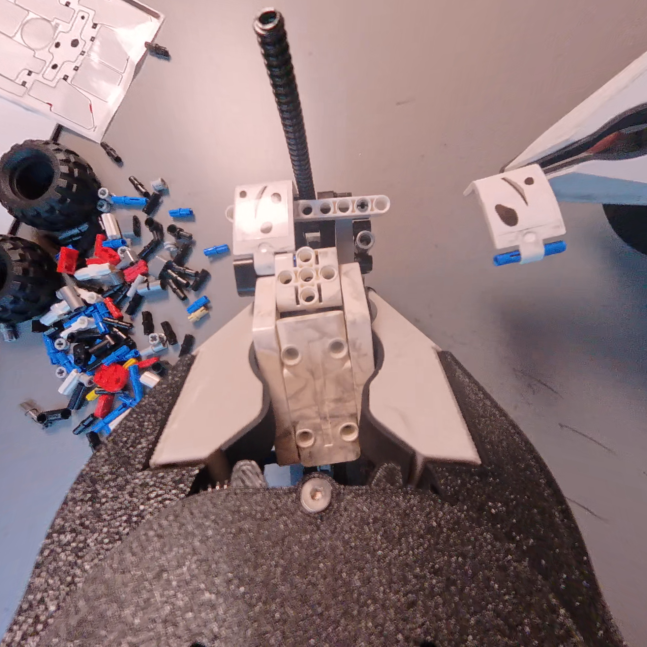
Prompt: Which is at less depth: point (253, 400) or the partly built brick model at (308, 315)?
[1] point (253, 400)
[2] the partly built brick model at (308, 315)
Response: 1

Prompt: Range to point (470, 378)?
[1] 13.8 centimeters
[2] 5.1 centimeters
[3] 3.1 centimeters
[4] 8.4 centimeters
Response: 4

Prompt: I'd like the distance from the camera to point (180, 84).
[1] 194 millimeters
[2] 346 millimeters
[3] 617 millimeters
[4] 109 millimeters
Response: 1

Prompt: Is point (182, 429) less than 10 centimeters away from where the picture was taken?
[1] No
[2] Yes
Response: 2

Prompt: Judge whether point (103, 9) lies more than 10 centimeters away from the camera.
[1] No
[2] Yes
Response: 2

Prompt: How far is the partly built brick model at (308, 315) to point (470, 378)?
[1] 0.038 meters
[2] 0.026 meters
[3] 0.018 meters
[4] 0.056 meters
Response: 4

